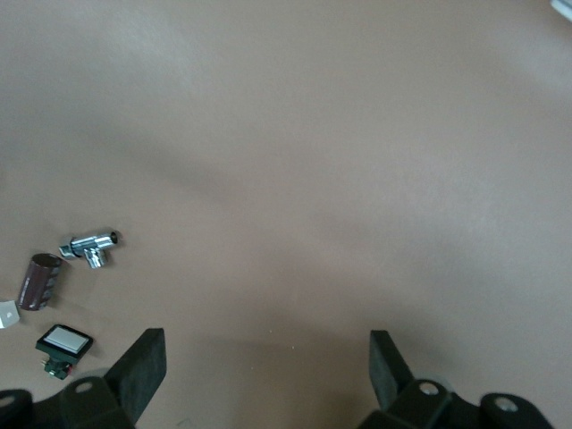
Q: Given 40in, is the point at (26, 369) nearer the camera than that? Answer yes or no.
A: Yes.
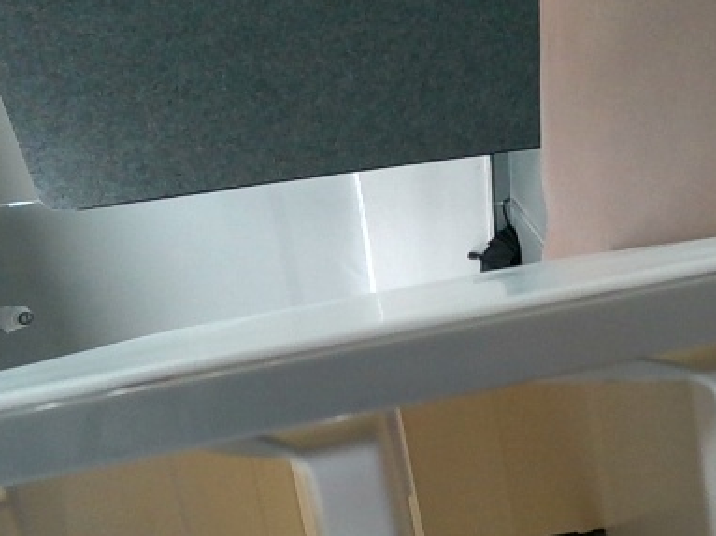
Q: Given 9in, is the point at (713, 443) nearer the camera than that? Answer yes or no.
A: Yes.
